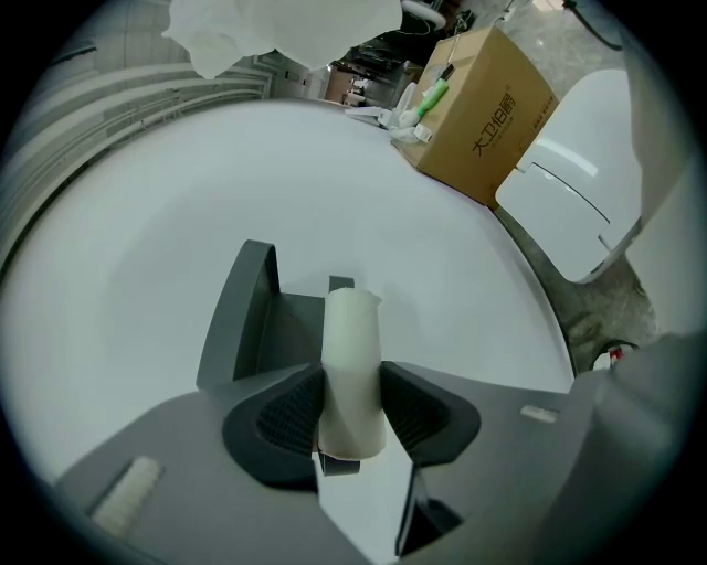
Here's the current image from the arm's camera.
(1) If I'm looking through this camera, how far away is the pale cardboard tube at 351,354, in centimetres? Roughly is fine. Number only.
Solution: 10
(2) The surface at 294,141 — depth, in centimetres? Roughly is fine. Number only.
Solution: 50
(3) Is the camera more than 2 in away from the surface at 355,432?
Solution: yes
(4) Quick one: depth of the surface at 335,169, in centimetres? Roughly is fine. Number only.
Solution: 43
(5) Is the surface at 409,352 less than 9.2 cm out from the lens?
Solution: no
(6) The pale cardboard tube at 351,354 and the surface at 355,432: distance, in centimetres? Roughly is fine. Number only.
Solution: 5
